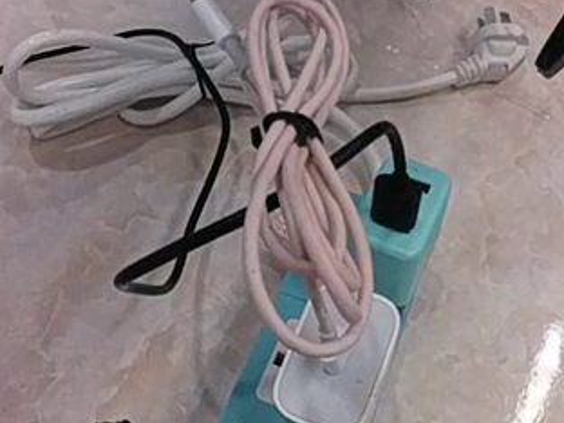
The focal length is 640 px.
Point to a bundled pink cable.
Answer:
(304,138)

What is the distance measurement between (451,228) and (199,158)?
0.410 ft

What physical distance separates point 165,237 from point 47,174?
0.067 metres

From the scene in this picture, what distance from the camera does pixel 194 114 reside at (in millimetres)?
320

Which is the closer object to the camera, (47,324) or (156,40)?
(47,324)

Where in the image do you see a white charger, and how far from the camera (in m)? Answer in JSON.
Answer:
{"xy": [337, 382], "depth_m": 0.171}

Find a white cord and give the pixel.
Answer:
(114, 76)

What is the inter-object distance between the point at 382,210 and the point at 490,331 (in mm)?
108

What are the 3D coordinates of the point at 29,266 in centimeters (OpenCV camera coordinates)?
(-11.0, 2.6, 26.4)

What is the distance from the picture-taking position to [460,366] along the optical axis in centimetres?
25.9

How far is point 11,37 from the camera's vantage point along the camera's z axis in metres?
0.339

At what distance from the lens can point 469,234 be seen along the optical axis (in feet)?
0.974

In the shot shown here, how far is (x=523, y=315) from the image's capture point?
27.5 cm

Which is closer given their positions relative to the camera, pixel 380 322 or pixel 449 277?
pixel 380 322

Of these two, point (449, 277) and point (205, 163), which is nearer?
point (449, 277)

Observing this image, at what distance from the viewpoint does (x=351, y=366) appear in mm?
173

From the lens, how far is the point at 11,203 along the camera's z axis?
0.280 metres

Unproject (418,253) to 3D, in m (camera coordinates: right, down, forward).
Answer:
(0.043, 0.014, 0.199)

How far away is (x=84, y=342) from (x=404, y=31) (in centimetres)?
25.7

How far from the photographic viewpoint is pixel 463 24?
1.265ft
